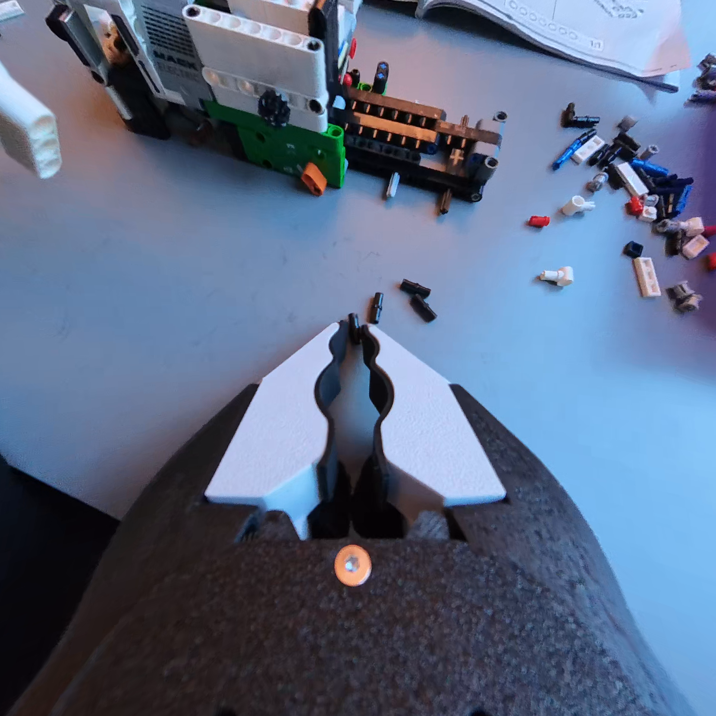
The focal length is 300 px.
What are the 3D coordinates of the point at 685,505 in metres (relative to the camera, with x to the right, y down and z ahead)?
(0.157, 0.071, 0.144)

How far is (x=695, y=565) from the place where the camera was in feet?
0.45

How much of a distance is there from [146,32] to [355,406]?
0.601 ft

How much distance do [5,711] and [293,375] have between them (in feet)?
0.52

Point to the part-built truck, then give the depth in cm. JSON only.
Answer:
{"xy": [271, 97], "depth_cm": 12.4}

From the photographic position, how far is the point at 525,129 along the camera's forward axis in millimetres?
197

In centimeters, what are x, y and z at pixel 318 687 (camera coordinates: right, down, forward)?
(-0.5, 4.2, 3.8)

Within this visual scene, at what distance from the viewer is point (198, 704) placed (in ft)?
0.12

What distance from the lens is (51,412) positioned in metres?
0.13

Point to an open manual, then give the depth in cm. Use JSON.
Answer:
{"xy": [562, 31], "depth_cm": 21.6}

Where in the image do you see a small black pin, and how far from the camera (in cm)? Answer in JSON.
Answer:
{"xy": [353, 325], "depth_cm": 15.2}

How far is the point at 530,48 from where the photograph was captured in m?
0.22

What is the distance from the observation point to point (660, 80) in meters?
0.21

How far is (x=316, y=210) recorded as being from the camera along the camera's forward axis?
0.561 feet

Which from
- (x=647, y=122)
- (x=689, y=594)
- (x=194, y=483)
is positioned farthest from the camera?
(x=647, y=122)

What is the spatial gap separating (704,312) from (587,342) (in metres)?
0.08

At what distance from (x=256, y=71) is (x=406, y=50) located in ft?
0.47

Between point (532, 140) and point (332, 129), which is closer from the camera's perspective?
point (332, 129)

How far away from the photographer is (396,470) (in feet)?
0.23

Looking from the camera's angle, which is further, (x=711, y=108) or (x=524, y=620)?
(x=711, y=108)
